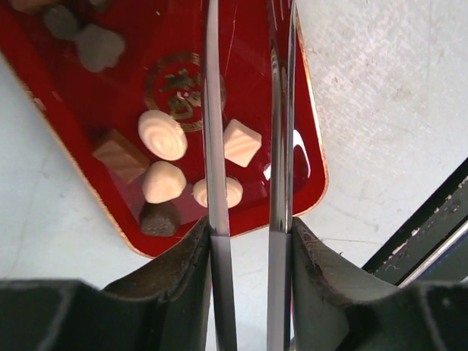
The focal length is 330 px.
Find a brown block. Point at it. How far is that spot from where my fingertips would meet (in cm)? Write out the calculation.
Where the fingertips would meet: pixel (252, 222), depth ≈ 14.9 cm
Brown block: pixel (121, 157), depth ≈ 22.5 cm
Ahead = object depth - fingertip depth = 22.5 - 14.9 = 7.6 cm
Right of the fingertips ≈ -9.1 cm
Down from the fingertips ≈ -3.5 cm
Total distance = √(ahead² + right² + down²) = √(7.6² + (-9.1)² + (-3.5)²) = 12.4 cm
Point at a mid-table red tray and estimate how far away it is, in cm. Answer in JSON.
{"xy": [90, 102], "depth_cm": 21.6}
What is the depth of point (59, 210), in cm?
25.5
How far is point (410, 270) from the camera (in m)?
0.37
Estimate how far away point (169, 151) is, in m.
0.23
